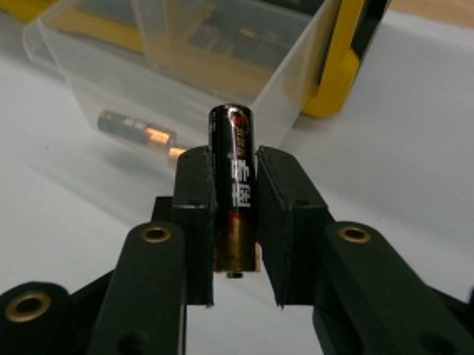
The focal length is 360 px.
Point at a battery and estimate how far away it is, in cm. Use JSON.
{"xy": [231, 147], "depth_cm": 9.6}
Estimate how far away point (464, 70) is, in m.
0.28
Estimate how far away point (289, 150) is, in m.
0.24
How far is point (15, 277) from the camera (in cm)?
20.0
